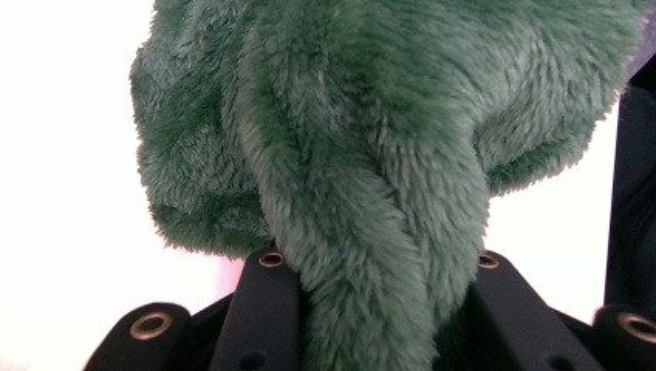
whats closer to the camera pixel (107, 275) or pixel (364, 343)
Pixel (364, 343)
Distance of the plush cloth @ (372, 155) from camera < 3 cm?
Nope
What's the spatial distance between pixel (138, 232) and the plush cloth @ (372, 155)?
19.6 cm
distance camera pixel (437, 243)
6.8 cm
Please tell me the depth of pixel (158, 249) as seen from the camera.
21.1 cm
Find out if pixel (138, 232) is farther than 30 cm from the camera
Nope
